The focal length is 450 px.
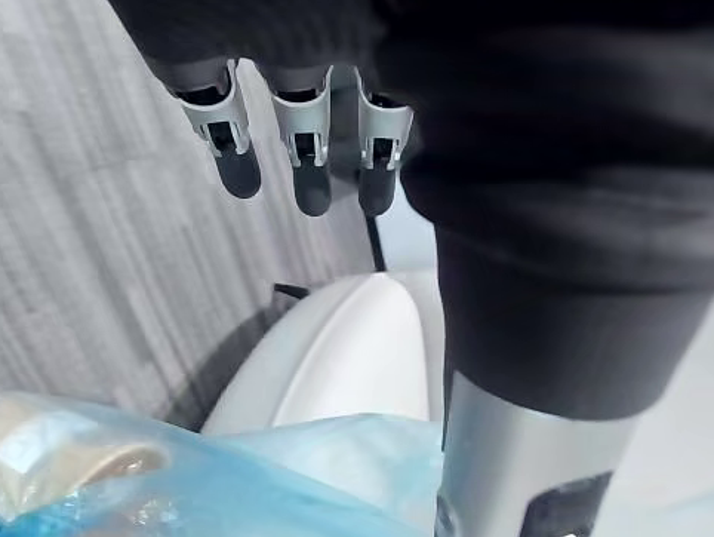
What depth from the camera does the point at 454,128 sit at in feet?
0.19

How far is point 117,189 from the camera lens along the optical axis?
789 millimetres

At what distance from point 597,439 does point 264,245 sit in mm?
1096

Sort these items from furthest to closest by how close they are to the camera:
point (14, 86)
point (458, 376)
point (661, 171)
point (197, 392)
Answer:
point (197, 392) → point (14, 86) → point (458, 376) → point (661, 171)

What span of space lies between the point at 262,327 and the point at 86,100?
0.58 m

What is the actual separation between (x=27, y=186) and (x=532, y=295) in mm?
789

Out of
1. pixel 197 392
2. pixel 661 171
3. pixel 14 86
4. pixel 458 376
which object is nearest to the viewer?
pixel 661 171

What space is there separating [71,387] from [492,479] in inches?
31.42

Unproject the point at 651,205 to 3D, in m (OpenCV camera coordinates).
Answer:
(0.035, -0.008, 0.051)

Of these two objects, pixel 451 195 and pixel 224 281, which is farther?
pixel 224 281

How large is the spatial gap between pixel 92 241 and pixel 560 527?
81.7cm

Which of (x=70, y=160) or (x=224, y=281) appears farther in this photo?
(x=224, y=281)

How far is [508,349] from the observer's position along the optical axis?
2.51 inches

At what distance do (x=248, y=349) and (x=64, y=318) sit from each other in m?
0.41

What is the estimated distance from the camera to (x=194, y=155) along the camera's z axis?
3.082 ft

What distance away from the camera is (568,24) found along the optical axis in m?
0.05

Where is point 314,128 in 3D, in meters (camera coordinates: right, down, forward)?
(-0.013, -0.045, 0.144)

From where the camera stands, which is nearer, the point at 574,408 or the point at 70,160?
the point at 574,408

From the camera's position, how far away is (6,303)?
0.64 meters

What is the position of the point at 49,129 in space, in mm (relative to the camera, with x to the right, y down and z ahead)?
(-450, -204, 697)

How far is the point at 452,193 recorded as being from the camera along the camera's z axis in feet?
0.20

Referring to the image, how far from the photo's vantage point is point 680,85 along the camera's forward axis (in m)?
0.05

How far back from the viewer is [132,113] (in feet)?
2.67
